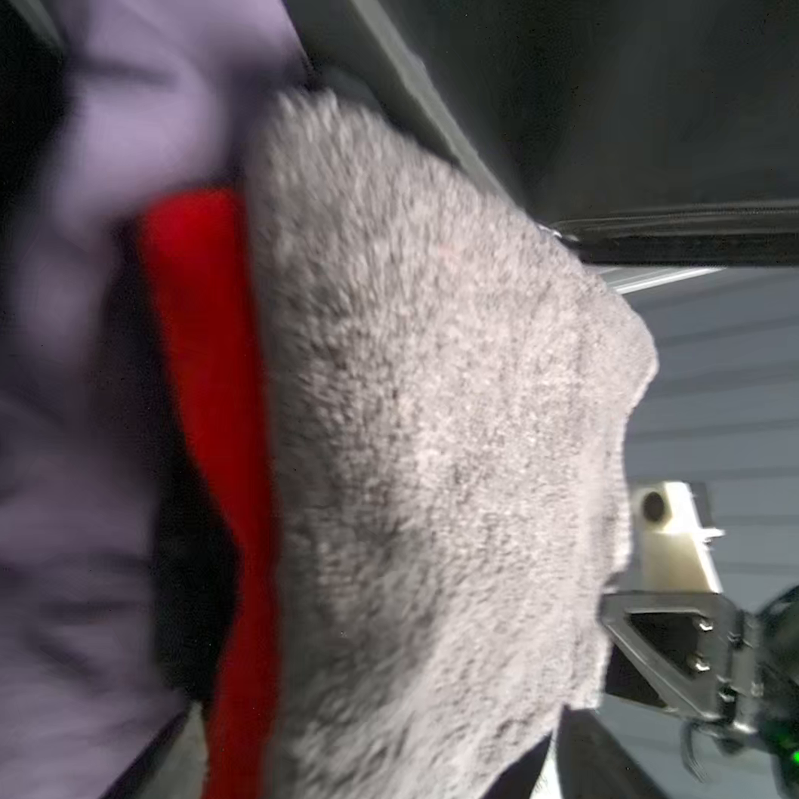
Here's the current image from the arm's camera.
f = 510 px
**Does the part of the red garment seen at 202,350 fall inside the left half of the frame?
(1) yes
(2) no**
1

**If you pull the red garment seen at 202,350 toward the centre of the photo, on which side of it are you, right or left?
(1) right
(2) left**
1

